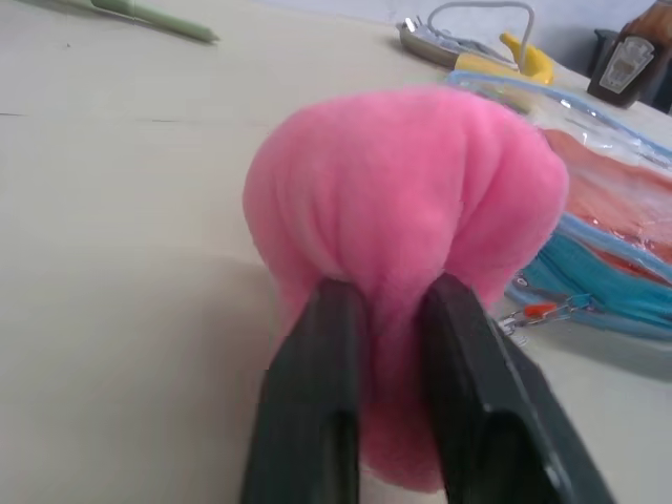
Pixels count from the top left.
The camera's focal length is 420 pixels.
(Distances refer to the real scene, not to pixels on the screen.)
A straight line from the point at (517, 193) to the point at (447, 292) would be 2.9 centimetres long.
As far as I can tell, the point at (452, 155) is 8.0 centimetres from the camera.
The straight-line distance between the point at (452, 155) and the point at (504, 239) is 2.3 centimetres.
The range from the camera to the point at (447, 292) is 7.4 centimetres.
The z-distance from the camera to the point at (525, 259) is 9.4 centimetres.
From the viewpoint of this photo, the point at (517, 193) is 8.5 centimetres away.
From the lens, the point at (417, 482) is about 8.3 centimetres away.
